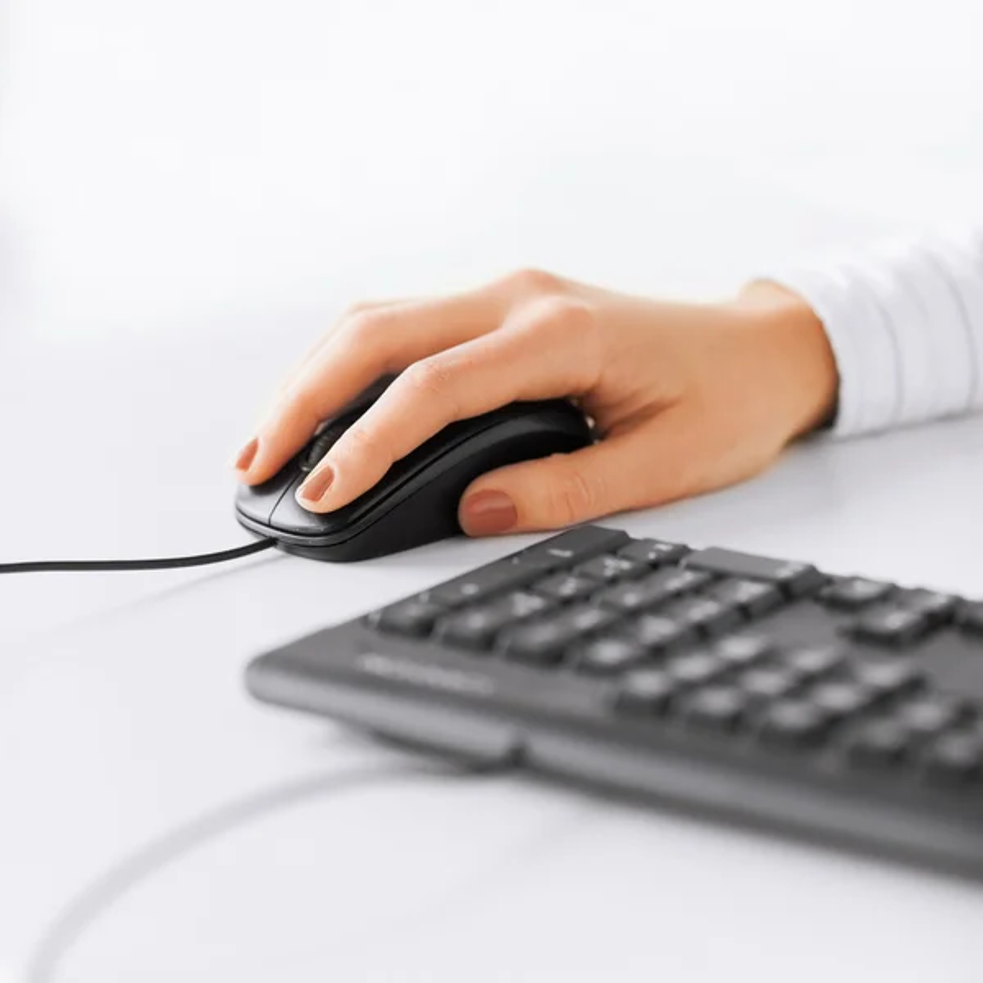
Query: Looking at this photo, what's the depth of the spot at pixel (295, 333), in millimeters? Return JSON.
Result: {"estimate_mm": 1057}
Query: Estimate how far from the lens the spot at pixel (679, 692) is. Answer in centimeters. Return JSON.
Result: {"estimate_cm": 58.5}
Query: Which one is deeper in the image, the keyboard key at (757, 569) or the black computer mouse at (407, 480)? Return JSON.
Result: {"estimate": "black computer mouse"}
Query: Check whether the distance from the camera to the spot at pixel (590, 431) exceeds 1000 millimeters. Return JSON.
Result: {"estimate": false}
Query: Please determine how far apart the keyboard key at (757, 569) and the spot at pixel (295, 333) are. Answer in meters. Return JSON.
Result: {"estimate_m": 0.435}
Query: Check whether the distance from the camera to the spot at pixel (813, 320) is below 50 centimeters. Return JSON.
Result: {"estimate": false}
